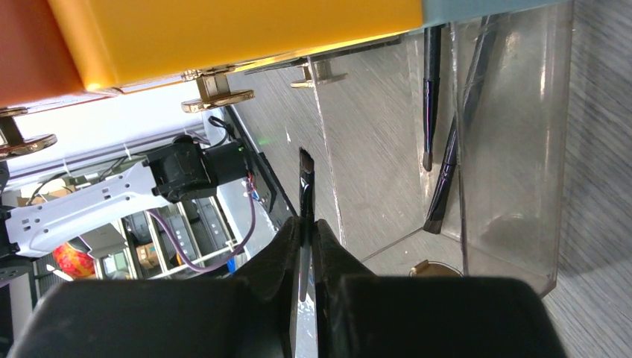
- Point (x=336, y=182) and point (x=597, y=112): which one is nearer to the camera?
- Point (x=597, y=112).
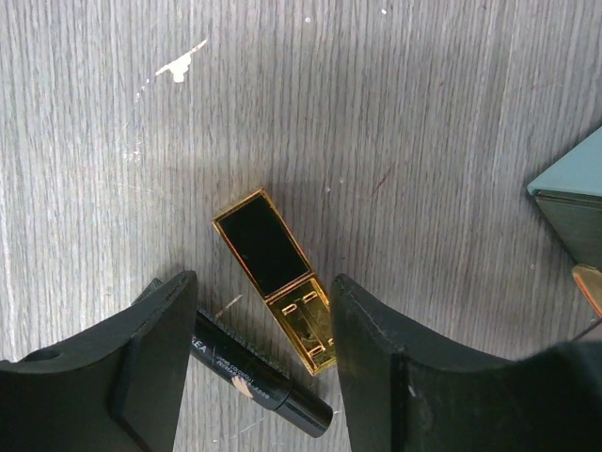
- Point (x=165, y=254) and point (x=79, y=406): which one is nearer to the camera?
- Point (x=79, y=406).
